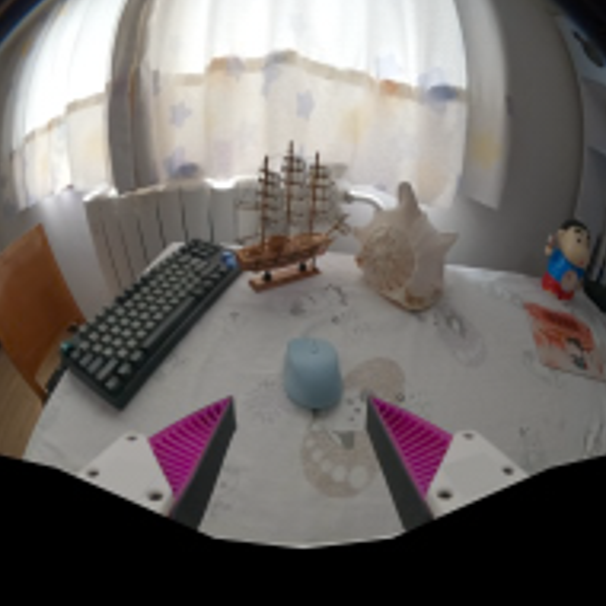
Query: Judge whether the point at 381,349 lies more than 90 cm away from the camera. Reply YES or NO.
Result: NO
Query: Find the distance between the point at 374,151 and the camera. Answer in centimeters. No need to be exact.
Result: 58 cm
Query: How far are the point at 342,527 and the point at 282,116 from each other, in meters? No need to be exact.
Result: 0.73 m
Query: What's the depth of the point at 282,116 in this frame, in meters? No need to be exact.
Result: 0.54 m
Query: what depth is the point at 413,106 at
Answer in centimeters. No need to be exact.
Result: 49 cm
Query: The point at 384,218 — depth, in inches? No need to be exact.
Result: 17 in
